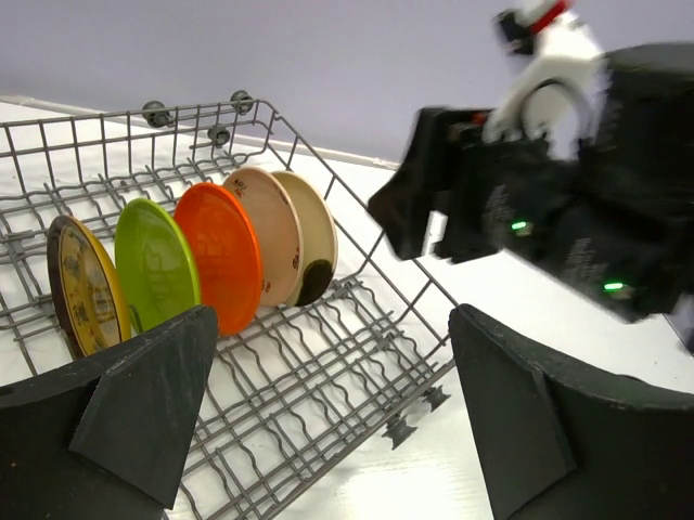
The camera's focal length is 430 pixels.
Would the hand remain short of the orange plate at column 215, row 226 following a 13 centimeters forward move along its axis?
yep

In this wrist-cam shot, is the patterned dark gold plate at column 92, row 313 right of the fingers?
nope

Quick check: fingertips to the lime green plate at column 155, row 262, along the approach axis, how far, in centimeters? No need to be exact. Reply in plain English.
Measured along the approach axis, the fingertips are short of the lime green plate at column 155, row 262 by 17 centimeters.

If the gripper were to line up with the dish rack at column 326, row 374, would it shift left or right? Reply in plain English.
To bring the tool in line with the dish rack at column 326, row 374, nudge it left.

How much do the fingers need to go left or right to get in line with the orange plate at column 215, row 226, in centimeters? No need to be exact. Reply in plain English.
To be in line with the orange plate at column 215, row 226, the fingertips should slide 12 centimeters to the left.

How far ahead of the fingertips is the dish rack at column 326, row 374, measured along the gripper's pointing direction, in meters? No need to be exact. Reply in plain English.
Ignoring sideways offset, the dish rack at column 326, row 374 is ahead of the fingertips along the tool axis by 0.12 meters.

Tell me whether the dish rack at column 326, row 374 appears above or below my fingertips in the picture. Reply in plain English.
In the picture, the dish rack at column 326, row 374 is below the fingertips.

